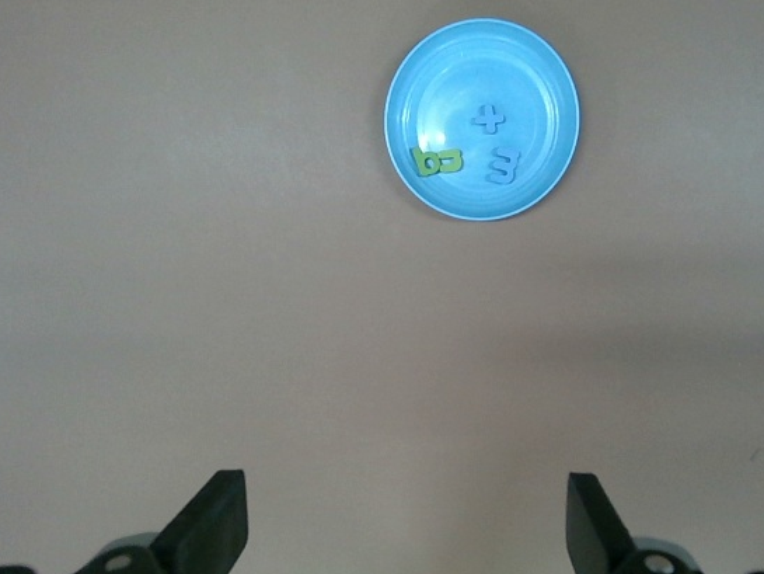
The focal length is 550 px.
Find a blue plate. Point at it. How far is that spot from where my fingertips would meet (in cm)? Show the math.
Where the fingertips would meet: at (406, 503), depth ≈ 16.4 cm
Blue plate: at (481, 122), depth ≈ 57.1 cm
Forward = object depth - fingertip depth = 57.1 - 16.4 = 40.7 cm
Right of the fingertips ≈ 5.4 cm
Down from the fingertips ≈ -24.6 cm
Distance = √(forward² + right² + down²) = √(40.7² + 5.4² + (-24.6)²) = 47.9 cm
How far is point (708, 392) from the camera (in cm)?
62.1
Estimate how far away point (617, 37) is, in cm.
55.7
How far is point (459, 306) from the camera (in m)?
0.613
